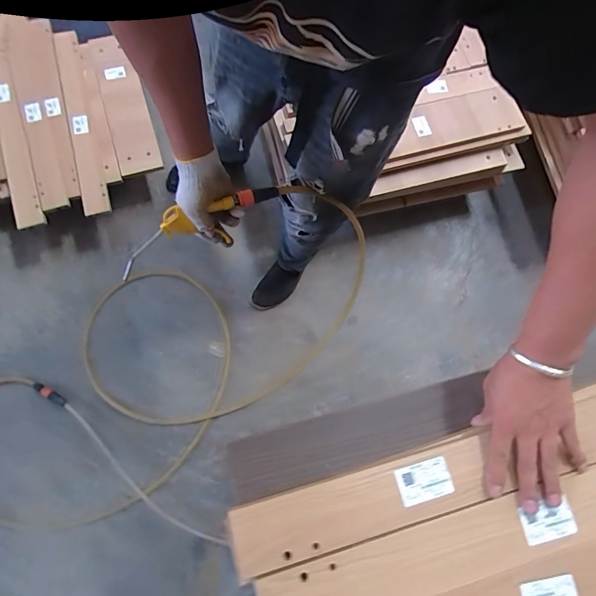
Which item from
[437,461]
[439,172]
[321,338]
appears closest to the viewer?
[437,461]

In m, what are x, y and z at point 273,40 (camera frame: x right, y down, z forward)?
(-0.025, -0.266, 0.399)

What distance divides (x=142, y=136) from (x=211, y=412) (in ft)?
2.75

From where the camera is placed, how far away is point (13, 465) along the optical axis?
100.2 cm

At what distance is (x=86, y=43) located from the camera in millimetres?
1219

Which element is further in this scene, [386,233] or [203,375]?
[386,233]

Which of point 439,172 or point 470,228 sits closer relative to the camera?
point 439,172

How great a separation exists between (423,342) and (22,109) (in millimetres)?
1361

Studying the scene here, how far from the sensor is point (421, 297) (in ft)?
4.01

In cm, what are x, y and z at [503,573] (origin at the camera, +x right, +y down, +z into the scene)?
(22.6, 30.3, 42.7)

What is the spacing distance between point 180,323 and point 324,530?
33.18 inches

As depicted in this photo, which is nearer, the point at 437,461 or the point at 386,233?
the point at 437,461

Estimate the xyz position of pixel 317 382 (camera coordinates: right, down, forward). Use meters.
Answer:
(0.058, 0.246, 1.124)

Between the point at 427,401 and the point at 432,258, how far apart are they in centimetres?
82.5

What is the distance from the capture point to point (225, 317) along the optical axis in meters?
1.17

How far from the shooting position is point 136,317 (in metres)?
1.16

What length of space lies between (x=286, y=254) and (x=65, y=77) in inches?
34.35

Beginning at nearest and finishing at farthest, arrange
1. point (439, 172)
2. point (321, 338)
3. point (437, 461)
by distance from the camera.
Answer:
point (437, 461)
point (439, 172)
point (321, 338)

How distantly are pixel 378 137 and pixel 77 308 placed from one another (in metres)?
1.00

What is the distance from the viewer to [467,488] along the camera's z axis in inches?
17.63

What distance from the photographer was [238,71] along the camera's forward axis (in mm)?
703

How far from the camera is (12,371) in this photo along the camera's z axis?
3.559ft

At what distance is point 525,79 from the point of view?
26.8 centimetres
